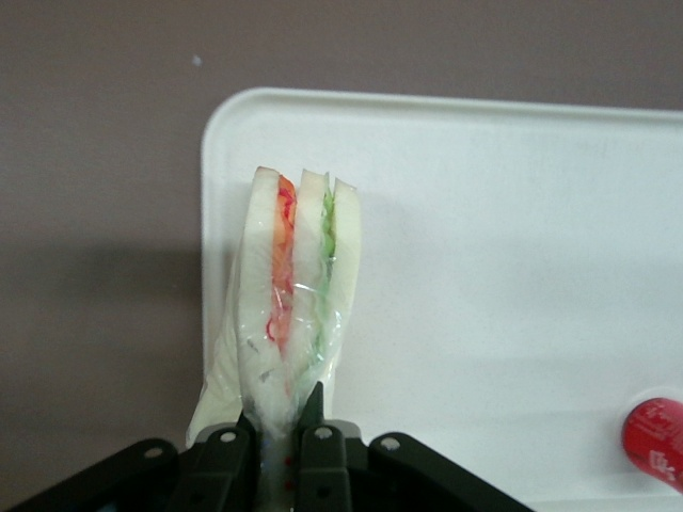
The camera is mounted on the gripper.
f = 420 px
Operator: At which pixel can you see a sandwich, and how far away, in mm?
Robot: (x=295, y=299), 136 mm
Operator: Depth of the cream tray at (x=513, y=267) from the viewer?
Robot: 249 mm
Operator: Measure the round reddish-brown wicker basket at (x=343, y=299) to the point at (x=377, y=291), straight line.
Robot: The camera can't see the round reddish-brown wicker basket from here.
